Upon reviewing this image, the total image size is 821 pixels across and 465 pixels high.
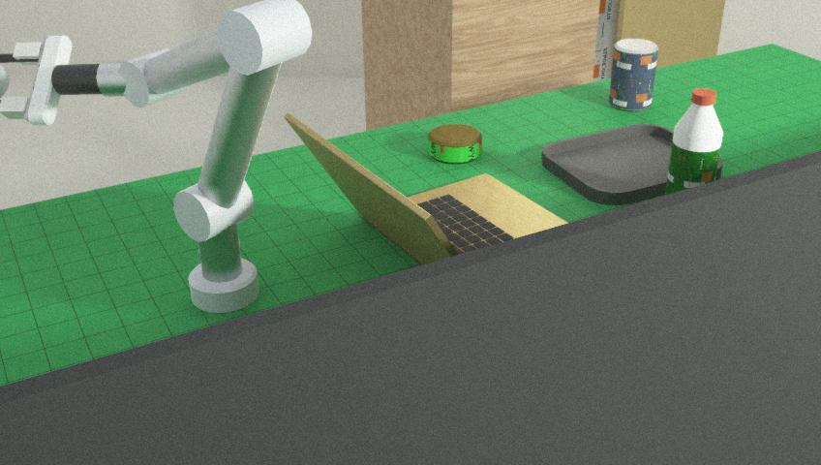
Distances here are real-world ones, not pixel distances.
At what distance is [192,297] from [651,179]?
0.694 metres

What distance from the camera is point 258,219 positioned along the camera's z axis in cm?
129.7

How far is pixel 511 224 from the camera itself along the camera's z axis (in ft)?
4.111

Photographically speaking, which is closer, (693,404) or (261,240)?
(693,404)

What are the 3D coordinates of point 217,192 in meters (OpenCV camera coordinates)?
(-0.211, -0.044, 1.020)

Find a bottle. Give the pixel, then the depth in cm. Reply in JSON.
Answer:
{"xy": [695, 144], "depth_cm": 122.3}

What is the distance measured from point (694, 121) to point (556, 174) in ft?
0.804

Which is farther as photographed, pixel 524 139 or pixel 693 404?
pixel 524 139

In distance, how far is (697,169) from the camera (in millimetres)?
1239

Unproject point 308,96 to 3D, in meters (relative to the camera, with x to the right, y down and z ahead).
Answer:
(-0.411, -0.548, 3.759)

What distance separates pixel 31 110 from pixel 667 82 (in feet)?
3.650

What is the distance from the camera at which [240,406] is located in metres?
0.730

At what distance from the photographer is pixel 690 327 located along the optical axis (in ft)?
3.169

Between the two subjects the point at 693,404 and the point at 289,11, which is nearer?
the point at 289,11

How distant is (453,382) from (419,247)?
28.4 cm

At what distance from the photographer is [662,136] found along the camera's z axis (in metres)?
1.513

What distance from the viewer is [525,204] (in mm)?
1301

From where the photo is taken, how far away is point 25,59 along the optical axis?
1.278 metres
